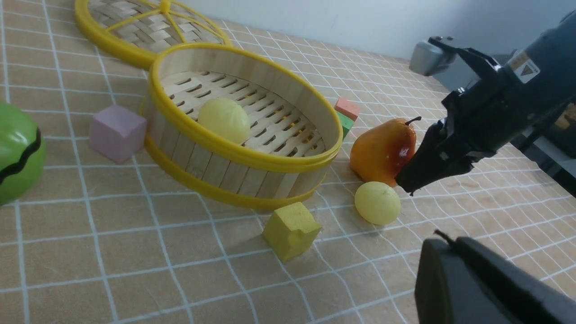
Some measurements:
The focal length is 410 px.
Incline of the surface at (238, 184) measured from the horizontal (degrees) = 89
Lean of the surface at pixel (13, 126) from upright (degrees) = 55
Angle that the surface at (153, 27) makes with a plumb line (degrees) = 77
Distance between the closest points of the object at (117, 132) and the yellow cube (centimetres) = 14.0
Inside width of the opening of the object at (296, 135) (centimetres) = 21.4
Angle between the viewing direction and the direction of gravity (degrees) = 57
